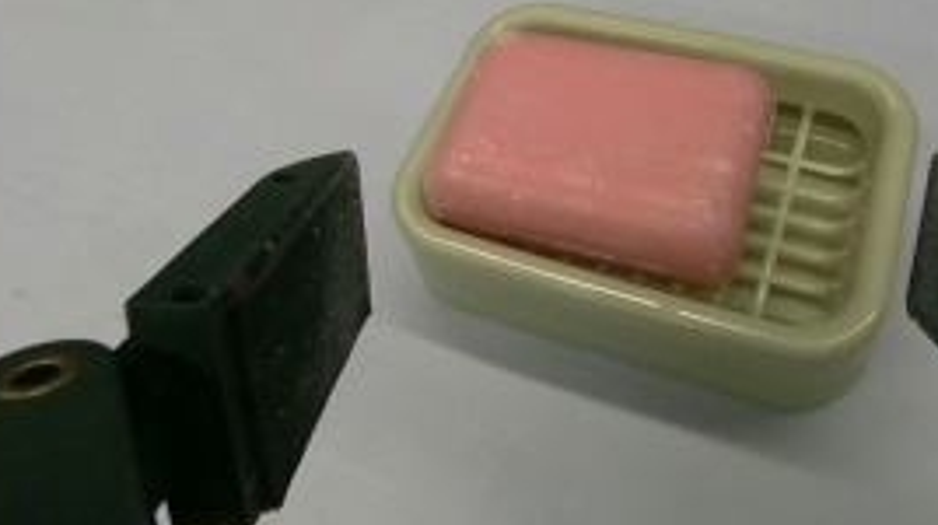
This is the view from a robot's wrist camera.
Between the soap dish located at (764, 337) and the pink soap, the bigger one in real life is the soap dish.
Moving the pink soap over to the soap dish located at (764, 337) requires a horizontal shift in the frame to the right.
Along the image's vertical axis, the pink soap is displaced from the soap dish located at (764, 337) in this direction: up.
